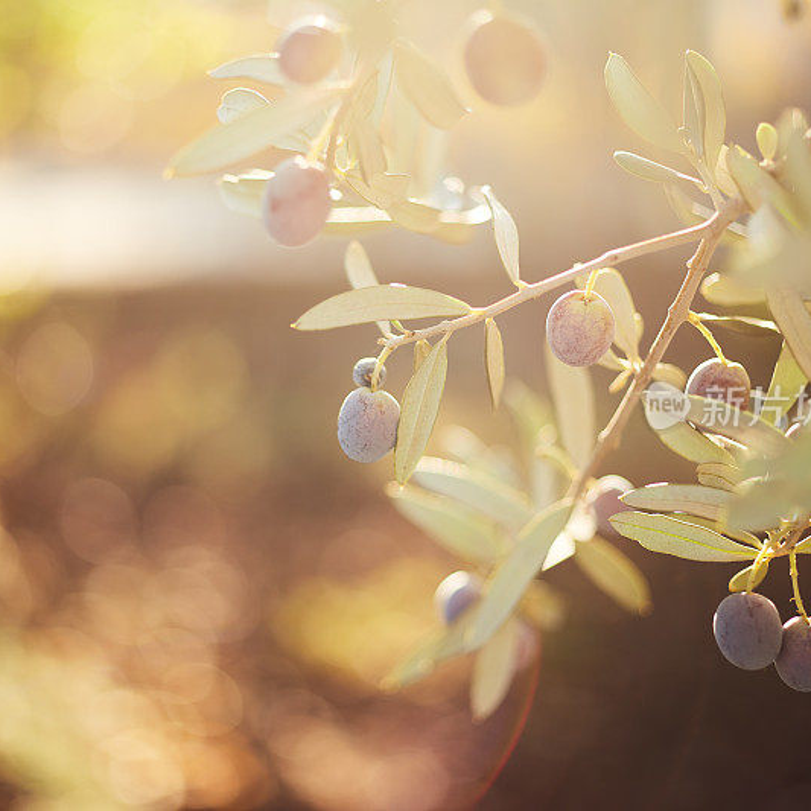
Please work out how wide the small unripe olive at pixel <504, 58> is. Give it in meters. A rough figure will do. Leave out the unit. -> 0.02
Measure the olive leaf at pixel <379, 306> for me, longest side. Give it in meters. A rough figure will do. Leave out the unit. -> 0.04
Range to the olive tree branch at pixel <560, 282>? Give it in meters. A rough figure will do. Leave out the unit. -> 0.26
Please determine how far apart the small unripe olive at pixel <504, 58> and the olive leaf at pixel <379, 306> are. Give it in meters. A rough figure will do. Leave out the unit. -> 0.06
